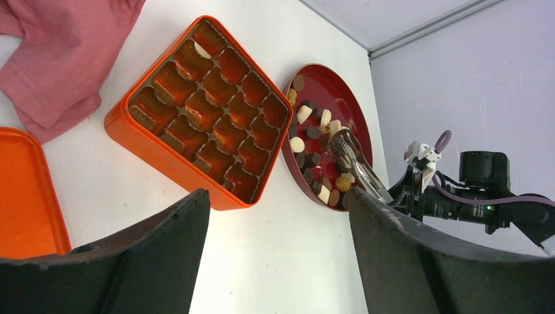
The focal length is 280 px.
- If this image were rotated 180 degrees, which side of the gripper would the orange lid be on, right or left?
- Right
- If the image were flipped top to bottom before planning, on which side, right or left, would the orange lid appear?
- Left
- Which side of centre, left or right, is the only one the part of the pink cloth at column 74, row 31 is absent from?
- Right
